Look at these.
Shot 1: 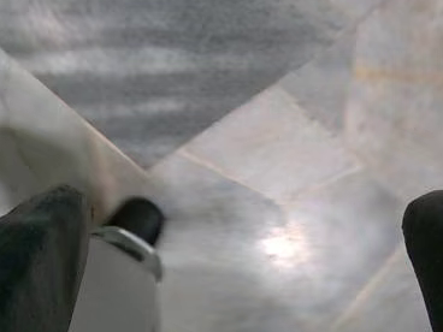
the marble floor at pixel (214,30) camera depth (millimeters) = 620
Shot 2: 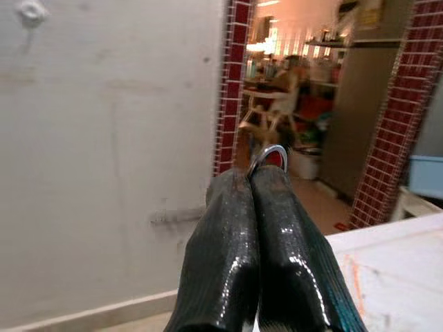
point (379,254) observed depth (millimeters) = 320
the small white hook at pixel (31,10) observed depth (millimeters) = 658
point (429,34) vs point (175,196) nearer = point (175,196)
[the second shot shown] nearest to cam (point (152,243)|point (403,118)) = point (152,243)
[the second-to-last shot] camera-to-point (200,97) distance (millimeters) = 623
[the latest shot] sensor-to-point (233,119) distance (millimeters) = 917
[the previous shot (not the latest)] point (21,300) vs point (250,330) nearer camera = point (21,300)
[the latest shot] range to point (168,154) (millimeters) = 904
